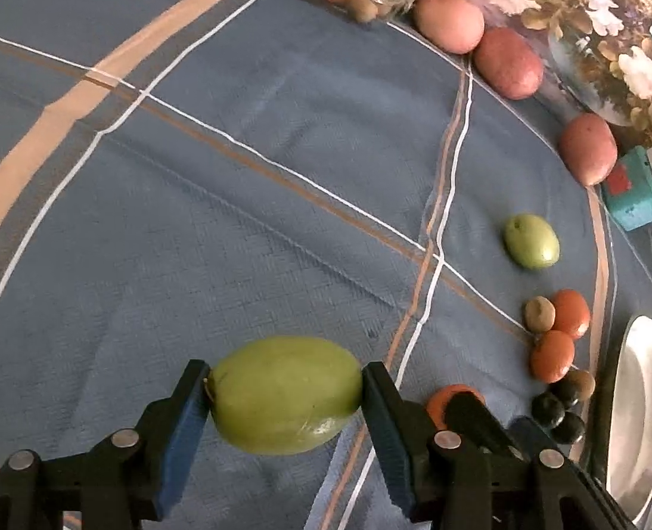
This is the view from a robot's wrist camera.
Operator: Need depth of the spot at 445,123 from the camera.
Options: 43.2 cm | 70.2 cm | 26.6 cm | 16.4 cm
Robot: 26.6 cm
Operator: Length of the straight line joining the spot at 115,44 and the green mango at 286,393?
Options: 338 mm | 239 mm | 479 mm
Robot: 239 mm
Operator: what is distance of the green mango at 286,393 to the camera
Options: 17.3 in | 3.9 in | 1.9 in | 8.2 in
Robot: 3.9 in
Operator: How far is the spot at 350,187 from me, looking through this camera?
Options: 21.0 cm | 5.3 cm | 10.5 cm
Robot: 21.0 cm
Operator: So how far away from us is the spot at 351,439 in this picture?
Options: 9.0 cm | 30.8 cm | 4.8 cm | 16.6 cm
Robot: 16.6 cm
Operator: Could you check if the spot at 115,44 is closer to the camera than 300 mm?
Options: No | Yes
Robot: Yes
